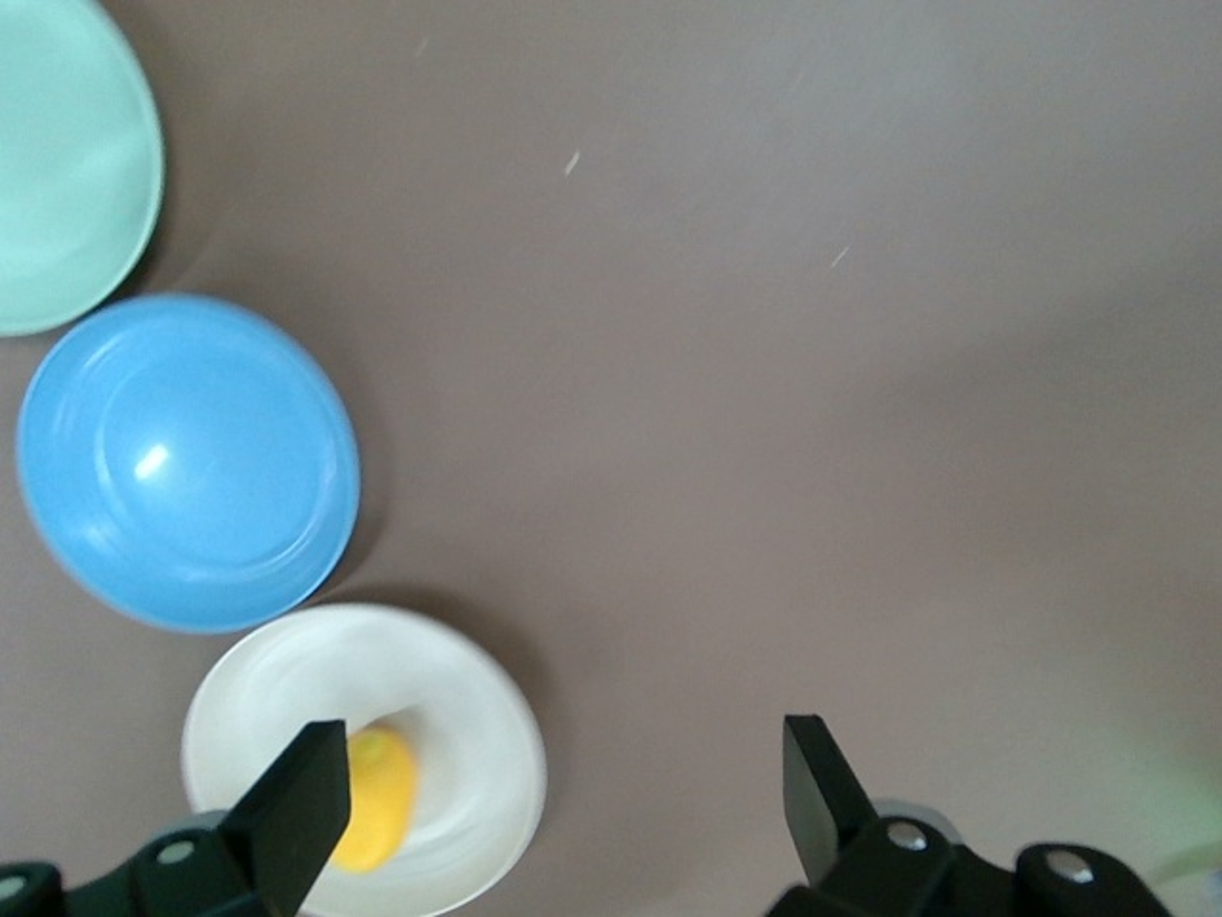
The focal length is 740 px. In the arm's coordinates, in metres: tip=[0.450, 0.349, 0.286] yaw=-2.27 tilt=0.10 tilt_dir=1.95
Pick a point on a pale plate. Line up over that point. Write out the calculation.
Pale plate: at (459, 705)
Spot straight below the gripper: (615, 464)
Offset right in the image ≈ -0.102 m
Offset up in the image ≈ -0.157 m
Image right, in the arm's axes = (cos(yaw), sin(yaw)) = (cos(-2.27), sin(-2.27)) = (-0.644, -0.765)
Image up, in the arm's axes = (-sin(yaw), cos(yaw)) = (0.765, -0.644)
Move = offset right * image right + offset up * image up = -0.102 * (-0.644, -0.765) + (-0.157) * (0.765, -0.644) = (-0.054, 0.179) m
Target = tip + move = (0.450, 0.349) + (-0.054, 0.179) = (0.396, 0.528) m
Distance to move = sqrt((-0.054)^2 + 0.179^2) = 0.187 m
Lined up before the move (within 0.02 m)? 0.187 >= 0.02, so no
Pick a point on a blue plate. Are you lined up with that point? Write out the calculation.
Blue plate: at (188, 461)
Spot straight below the gripper: (615, 464)
Offset right in the image ≈ -0.252 m
Offset up in the image ≈ 0.006 m
Image right, in the arm's axes = (cos(yaw), sin(yaw)) = (cos(-2.27), sin(-2.27)) = (-0.644, -0.765)
Image up, in the arm's axes = (-sin(yaw), cos(yaw)) = (0.765, -0.644)
Move = offset right * image right + offset up * image up = -0.252 * (-0.644, -0.765) + 0.006 * (0.765, -0.644) = (0.167, 0.189) m
Target = tip + move = (0.450, 0.349) + (0.167, 0.189) = (0.617, 0.538) m
Distance to move = sqrt(0.167^2 + 0.189^2) = 0.252 m
Lined up (within 0.02 m)? 0.252 >= 0.02, so no
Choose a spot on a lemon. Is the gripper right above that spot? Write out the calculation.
Lemon: at (379, 795)
Spot straight below the gripper: (615, 464)
Offset right in the image ≈ -0.142 m
Offset up in the image ≈ -0.191 m
Image right, in the arm's axes = (cos(yaw), sin(yaw)) = (cos(-2.27), sin(-2.27)) = (-0.644, -0.765)
Image up, in the arm's axes = (-sin(yaw), cos(yaw)) = (0.765, -0.644)
Move = offset right * image right + offset up * image up = -0.142 * (-0.644, -0.765) + (-0.191) * (0.765, -0.644) = (-0.055, 0.232) m
Target = tip + move = (0.450, 0.349) + (-0.055, 0.232) = (0.395, 0.581) m
Distance to move = sqrt((-0.055)^2 + 0.232^2) = 0.238 m
Lined up (within 0.02 m)? 0.238 >= 0.02, so no
